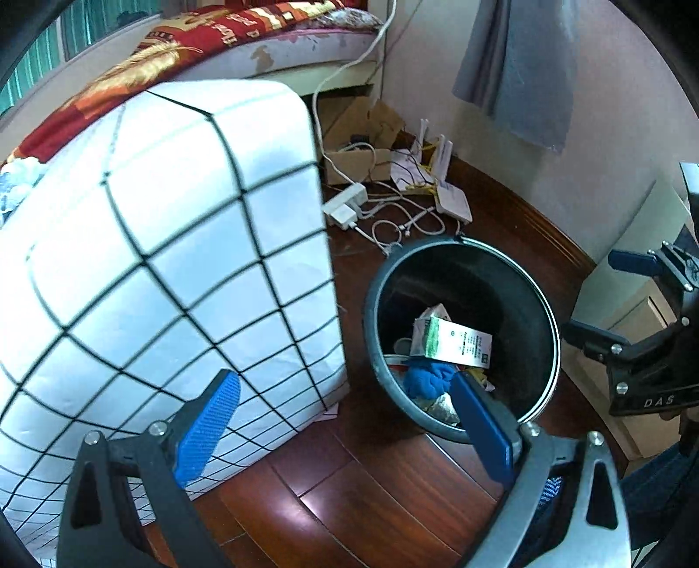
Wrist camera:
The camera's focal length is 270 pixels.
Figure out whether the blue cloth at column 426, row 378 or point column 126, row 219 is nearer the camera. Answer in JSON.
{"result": "point column 126, row 219"}
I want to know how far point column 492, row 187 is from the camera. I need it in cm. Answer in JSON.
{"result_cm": 70.5}
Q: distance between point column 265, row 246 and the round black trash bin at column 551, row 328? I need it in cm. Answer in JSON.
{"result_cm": 32.0}
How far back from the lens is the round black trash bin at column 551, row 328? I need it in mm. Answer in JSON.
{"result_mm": 247}
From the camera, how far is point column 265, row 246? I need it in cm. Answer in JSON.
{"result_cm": 12.3}
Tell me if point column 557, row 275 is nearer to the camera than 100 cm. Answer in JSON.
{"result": true}
